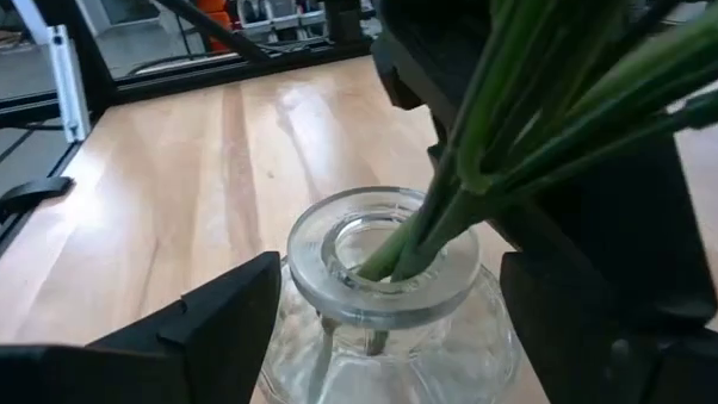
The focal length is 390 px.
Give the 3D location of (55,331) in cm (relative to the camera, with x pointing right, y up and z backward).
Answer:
(-16.2, -6.9, -20.1)

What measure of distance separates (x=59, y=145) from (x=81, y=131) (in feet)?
0.089

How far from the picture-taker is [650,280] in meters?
0.065

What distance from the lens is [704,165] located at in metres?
0.299

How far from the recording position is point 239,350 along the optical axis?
3.07 inches

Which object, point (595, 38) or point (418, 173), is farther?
point (418, 173)

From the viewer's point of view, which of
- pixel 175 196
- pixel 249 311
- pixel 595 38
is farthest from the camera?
pixel 175 196

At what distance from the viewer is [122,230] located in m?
0.269

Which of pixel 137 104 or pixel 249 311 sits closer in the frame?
pixel 249 311

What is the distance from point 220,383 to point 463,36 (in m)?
0.082

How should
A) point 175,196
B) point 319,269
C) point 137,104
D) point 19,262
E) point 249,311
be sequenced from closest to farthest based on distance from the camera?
point 249,311 → point 319,269 → point 19,262 → point 175,196 → point 137,104

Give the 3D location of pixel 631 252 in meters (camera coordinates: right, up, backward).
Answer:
(0.047, -0.009, -0.067)

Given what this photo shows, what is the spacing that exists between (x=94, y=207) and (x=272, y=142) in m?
0.157

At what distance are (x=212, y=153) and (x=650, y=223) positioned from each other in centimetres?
35.0

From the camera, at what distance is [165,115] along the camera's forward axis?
0.441m

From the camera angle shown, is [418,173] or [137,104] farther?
[137,104]

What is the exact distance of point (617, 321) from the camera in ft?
0.222

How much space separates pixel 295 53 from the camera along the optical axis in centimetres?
55.5

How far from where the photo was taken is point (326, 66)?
0.565 m

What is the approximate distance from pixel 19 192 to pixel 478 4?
1.249 ft

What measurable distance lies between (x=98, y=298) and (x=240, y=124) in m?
0.237

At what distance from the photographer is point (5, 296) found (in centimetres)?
22.4

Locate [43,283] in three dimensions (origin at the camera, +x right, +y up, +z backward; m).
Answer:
(-0.194, -0.050, -0.231)
